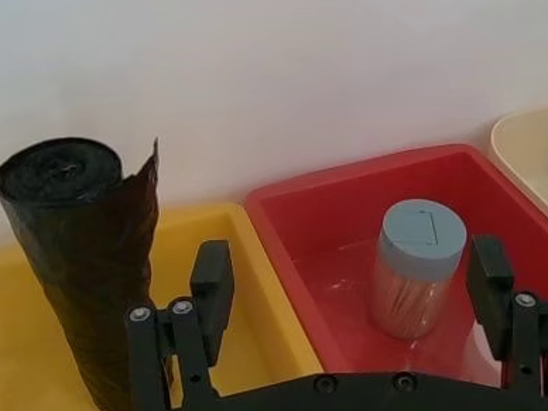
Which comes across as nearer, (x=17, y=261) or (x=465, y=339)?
(x=17, y=261)

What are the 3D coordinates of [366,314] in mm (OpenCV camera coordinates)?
(65, 76, 383)

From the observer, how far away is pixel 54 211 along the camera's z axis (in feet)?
0.718

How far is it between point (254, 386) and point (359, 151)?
0.179 m

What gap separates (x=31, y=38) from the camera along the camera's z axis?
28.1cm

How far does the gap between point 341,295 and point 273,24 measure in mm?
190

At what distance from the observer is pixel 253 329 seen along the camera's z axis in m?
0.358

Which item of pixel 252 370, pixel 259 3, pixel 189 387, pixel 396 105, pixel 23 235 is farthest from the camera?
pixel 396 105

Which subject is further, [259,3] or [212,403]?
[259,3]

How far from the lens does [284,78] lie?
34.5 cm

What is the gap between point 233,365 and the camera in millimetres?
353

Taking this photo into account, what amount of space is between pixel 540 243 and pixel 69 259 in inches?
11.20

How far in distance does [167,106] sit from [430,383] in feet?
0.833

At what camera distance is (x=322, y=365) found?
0.911 feet

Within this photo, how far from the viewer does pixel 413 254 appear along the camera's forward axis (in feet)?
1.028

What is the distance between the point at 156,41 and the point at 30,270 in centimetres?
15.0

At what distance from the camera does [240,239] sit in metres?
0.348

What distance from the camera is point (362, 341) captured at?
0.367m

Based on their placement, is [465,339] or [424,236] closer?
[424,236]

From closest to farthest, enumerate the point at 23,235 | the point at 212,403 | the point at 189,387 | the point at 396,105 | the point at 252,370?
the point at 212,403
the point at 189,387
the point at 23,235
the point at 252,370
the point at 396,105

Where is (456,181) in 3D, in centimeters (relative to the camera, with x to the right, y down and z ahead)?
(14.3, -1.9, 42.4)

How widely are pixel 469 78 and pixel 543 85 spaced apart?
3.23 inches

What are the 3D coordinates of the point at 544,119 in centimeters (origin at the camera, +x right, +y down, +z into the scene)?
(22.9, -7.3, 44.9)
